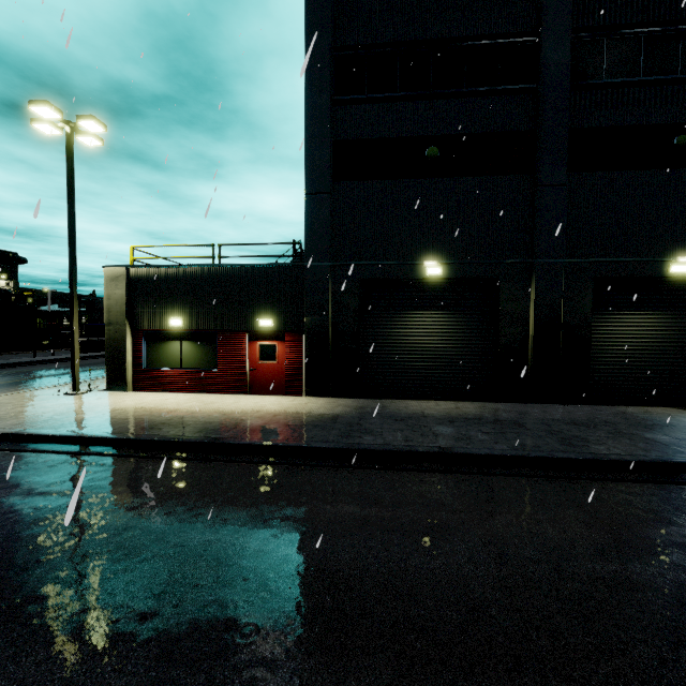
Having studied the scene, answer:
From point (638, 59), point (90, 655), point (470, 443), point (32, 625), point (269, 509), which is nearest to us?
point (90, 655)

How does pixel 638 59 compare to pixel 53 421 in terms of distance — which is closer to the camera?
pixel 53 421

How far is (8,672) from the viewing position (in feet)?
9.12

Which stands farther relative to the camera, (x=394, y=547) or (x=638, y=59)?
(x=638, y=59)

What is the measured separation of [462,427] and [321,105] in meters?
11.9

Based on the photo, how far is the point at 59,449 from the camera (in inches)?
301

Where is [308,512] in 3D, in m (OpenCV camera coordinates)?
(-0.53, 2.59, 5.22)

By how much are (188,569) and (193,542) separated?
0.52 m

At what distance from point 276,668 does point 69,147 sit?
1669cm

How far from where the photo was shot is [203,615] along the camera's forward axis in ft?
11.0

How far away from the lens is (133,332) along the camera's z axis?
13.6m

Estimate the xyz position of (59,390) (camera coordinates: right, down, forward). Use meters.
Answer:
(-10.49, 1.77, 12.70)

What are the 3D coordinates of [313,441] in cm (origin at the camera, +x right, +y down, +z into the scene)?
(-67, 222, 775)

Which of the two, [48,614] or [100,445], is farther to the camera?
[100,445]

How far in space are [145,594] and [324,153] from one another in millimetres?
12931

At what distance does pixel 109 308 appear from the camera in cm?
1344

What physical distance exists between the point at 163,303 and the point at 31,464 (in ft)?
25.0

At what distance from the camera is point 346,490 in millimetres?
5961

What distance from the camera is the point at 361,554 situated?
14.0 ft

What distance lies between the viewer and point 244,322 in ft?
43.0

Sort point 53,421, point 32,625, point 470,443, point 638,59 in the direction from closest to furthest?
point 32,625 → point 470,443 → point 53,421 → point 638,59

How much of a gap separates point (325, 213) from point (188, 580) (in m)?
11.3

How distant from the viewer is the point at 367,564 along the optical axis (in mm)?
4090
